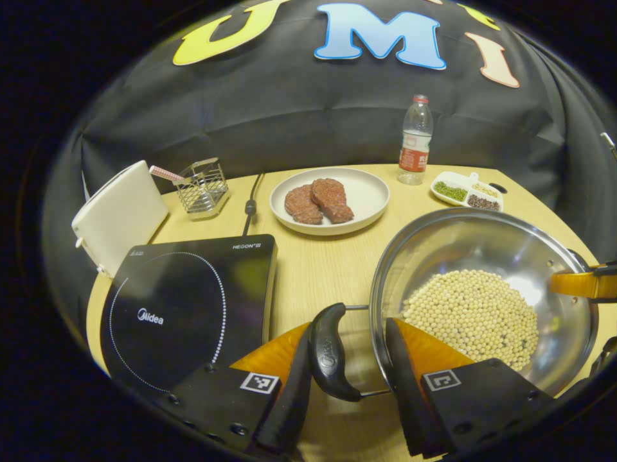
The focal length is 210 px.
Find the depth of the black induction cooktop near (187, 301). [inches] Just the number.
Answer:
7.2
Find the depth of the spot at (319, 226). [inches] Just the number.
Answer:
11.4
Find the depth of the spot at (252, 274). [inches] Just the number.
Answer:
8.2
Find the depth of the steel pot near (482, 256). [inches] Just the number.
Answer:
7.6
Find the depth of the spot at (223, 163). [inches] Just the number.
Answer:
20.9
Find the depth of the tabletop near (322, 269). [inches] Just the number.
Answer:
10.6
